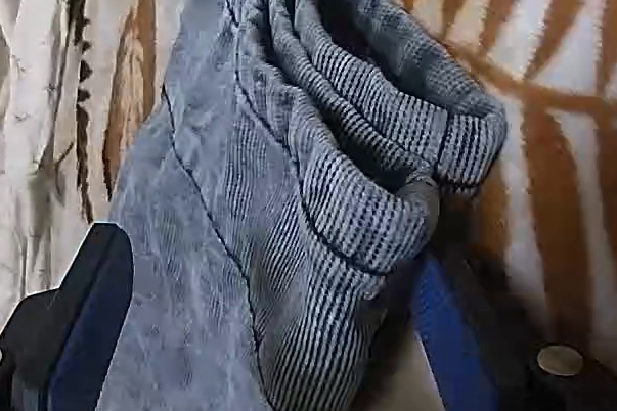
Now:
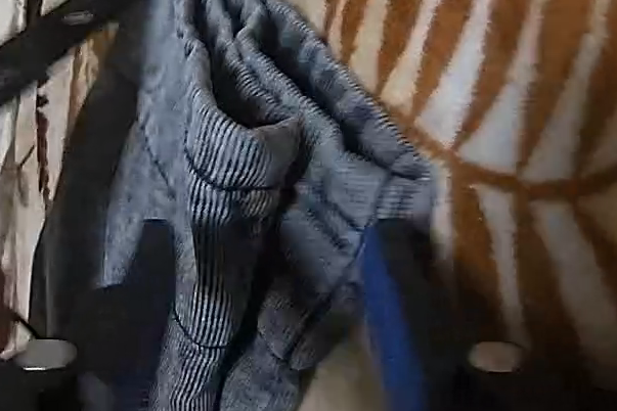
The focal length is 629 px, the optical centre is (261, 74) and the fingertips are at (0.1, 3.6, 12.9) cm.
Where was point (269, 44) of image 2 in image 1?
[328, 2]
